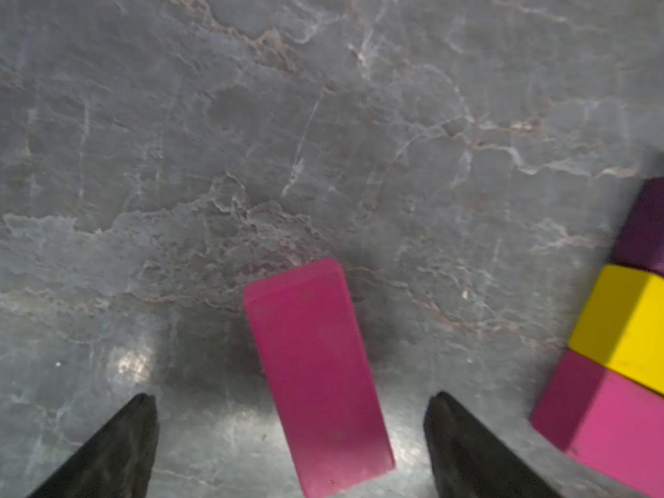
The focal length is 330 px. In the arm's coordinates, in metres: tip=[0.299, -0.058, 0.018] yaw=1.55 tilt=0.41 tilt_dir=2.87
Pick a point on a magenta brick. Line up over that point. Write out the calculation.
Magenta brick: pixel (609, 423)
Spot straight below the gripper: (288, 407)
Gap right in the picture ~ 0.098 m
Gap up in the picture ~ -0.008 m
Picture right, in the arm's axes = (cos(yaw), sin(yaw)) = (cos(1.55), sin(1.55)) = (0.021, 1.000)
Picture up, in the arm's axes = (-sin(yaw), cos(yaw)) = (-1.000, 0.021)
Move = gap right * picture right + gap up * picture up = 0.098 * (0.021, 1.000) + (-0.008) * (-1.000, 0.021) = (0.010, 0.098) m
Goal = tip + move = (0.299, -0.058) + (0.010, 0.098) = (0.309, 0.040) m
Distance to move = sqrt(0.010**2 + 0.098**2) = 0.099 m
Lined up before the move (within 0.02 m)? 0.099 >= 0.02, so no
